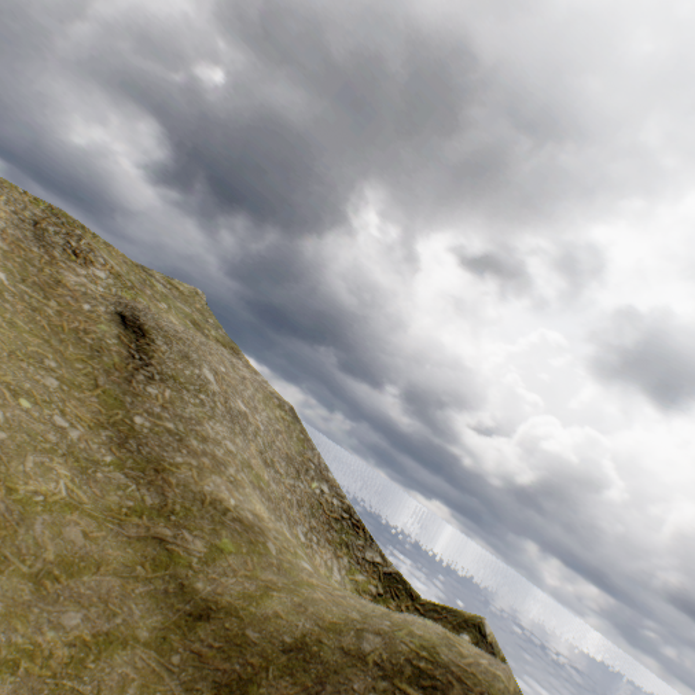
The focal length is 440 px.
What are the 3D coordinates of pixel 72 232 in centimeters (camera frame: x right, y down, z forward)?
(-2592, -1102, 4259)

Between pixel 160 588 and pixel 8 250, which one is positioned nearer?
pixel 160 588

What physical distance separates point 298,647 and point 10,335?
20413 mm

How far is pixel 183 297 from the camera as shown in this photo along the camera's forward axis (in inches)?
2608

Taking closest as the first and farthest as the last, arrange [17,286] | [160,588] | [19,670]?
[19,670] → [160,588] → [17,286]

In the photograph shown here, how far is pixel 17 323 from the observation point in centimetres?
2519

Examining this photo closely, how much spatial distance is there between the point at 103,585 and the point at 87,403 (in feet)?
38.7

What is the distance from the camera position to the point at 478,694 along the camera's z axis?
1664 centimetres

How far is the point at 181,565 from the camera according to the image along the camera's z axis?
19.4 meters

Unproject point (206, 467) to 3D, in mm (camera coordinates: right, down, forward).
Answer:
(-8148, 6904, 26938)

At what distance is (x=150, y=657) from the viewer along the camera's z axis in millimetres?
14808

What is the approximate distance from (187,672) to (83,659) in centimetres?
312

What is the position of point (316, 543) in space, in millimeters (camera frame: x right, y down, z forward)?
(-2486, 16414, 38924)

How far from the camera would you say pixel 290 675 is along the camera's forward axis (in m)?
15.8

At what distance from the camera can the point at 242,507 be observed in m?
25.9

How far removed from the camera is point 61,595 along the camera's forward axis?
14.9 m

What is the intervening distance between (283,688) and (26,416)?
15.0 metres

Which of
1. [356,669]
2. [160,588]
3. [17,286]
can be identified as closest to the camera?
[356,669]

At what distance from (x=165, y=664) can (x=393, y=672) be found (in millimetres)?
7802

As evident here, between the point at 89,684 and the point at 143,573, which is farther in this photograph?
the point at 143,573

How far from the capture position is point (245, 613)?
1787 cm

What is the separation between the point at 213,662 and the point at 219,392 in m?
23.9

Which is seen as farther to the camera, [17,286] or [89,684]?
[17,286]
